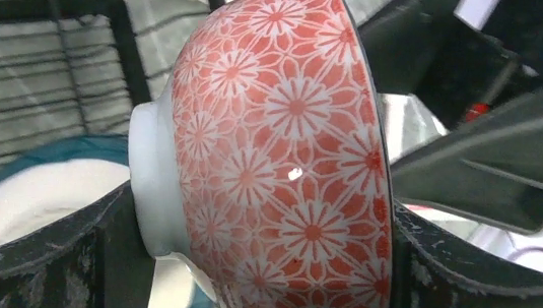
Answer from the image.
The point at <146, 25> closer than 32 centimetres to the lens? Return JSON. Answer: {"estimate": false}
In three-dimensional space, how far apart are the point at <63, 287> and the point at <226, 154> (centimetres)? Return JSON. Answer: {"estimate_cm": 3.9}
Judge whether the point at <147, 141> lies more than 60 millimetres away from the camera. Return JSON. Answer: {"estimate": true}
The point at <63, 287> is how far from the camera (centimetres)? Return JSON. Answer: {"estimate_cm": 7.8}
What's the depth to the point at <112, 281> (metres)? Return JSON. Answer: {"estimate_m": 0.099}
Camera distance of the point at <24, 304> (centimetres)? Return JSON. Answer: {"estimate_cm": 6.6}
